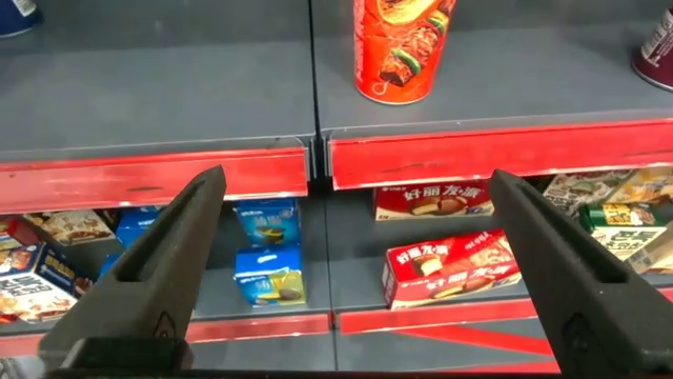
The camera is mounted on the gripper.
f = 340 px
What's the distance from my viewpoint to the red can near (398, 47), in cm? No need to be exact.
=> Close to 24cm.
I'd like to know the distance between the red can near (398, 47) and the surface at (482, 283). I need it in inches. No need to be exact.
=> Roughly 18in in a straight line.
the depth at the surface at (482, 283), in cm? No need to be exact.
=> I'd estimate 58cm.
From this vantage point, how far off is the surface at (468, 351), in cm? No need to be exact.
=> 74cm from the camera.
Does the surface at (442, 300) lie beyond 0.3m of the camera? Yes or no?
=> yes
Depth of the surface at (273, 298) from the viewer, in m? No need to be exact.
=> The surface at (273, 298) sits about 0.58m away.
